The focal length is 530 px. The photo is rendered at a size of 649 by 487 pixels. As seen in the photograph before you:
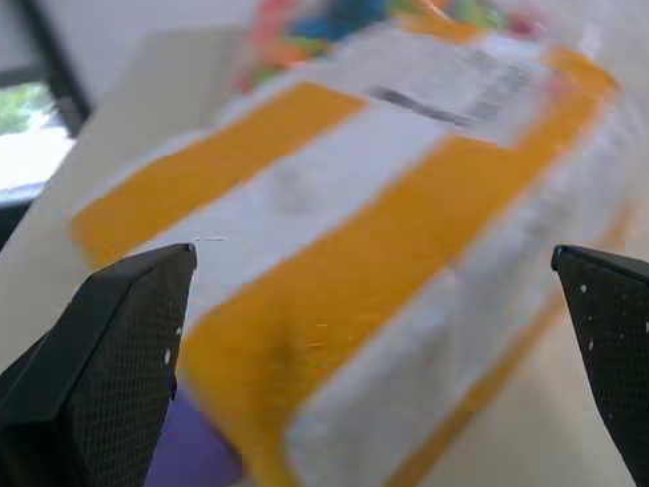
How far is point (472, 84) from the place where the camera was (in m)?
0.251

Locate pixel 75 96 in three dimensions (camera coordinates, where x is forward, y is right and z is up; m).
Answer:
(0.863, -0.416, 0.246)

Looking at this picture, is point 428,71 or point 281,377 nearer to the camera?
point 281,377

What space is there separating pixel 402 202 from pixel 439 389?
0.071m

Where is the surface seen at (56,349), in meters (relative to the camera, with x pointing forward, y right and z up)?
(0.065, -0.033, -0.013)

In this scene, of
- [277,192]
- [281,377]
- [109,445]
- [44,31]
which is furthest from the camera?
[44,31]

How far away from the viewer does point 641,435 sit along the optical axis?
0.252ft

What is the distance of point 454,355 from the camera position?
0.192m

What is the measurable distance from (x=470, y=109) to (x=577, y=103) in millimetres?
49

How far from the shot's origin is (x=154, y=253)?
0.302 feet

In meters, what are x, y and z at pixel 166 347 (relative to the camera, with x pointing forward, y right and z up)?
(0.086, -0.026, -0.017)

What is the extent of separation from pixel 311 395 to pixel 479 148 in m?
0.126

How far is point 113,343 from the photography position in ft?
0.220

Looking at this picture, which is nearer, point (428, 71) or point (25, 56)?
point (428, 71)

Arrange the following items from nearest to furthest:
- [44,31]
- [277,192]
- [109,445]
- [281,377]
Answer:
1. [109,445]
2. [281,377]
3. [277,192]
4. [44,31]

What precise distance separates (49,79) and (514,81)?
82.6cm

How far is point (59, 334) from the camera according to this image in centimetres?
6.7

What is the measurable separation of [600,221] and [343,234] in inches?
5.20

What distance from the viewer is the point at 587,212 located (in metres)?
0.229

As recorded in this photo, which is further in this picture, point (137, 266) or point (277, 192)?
point (277, 192)

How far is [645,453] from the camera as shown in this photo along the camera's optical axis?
0.076 metres

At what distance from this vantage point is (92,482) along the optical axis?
0.203 ft

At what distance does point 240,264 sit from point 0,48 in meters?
0.858
